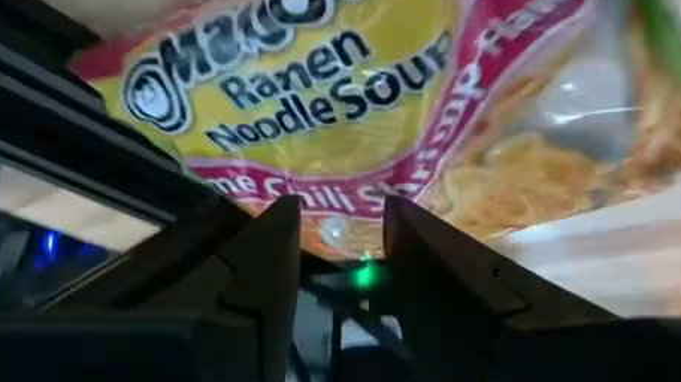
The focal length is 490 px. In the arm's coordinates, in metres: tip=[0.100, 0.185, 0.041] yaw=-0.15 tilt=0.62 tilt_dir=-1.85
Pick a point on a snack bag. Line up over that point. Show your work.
Snack bag: pixel (418, 63)
Spot straight below the gripper: (345, 165)
Error right in the image: about 0.012 m
Error up in the image: about 0.028 m
Image right, in the arm's axes = (cos(yaw), sin(yaw)) = (cos(-0.15), sin(-0.15)) = (0.989, -0.149)
Image up, in the arm's axes = (-sin(yaw), cos(yaw)) = (0.149, 0.989)
Move = error right * image right + error up * image up = 0.012 * (0.989, -0.149) + 0.028 * (0.149, 0.989) = (0.016, 0.026) m
New position = tip + move = (0.100, 0.185) + (0.016, 0.026) = (0.116, 0.211) m
Length of the move = sqrt(0.016^2 + 0.026^2) = 0.031 m
Lined up before moving (within 0.02 m)? 0.031 >= 0.02, so no
